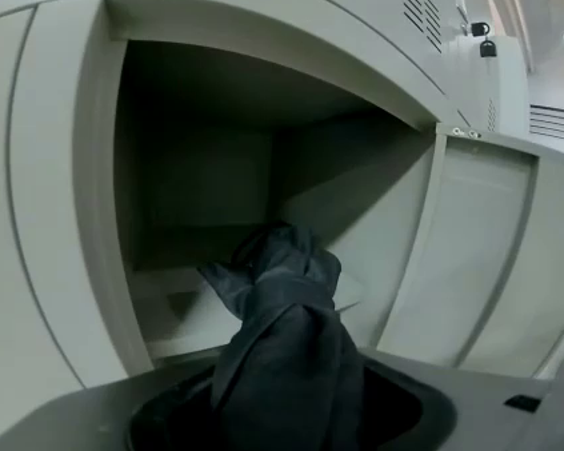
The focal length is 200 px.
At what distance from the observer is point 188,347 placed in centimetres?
13.3

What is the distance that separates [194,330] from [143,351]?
44 millimetres

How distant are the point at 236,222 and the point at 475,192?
1.533ft

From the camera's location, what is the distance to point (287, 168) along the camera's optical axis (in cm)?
44.0

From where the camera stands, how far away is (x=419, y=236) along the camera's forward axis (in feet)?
0.588

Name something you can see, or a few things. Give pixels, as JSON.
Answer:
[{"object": "folded dark umbrella", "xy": [284, 348]}]

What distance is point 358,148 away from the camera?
0.263 metres

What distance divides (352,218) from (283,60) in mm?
220

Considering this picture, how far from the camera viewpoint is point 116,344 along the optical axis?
0.076 meters

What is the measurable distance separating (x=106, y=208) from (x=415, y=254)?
249 millimetres

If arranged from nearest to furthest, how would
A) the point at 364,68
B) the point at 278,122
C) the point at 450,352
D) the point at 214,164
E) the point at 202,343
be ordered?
1. the point at 364,68
2. the point at 202,343
3. the point at 450,352
4. the point at 278,122
5. the point at 214,164

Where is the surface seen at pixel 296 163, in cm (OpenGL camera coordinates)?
(2.9, 12.8, -40.8)

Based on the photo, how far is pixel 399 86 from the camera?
11.7 cm

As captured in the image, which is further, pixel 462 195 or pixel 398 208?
pixel 398 208

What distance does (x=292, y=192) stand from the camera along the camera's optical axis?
42.3 cm

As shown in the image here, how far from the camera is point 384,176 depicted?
22.6 cm

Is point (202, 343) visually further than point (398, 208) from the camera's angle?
No

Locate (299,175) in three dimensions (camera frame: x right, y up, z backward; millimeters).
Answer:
(34, 101, -401)
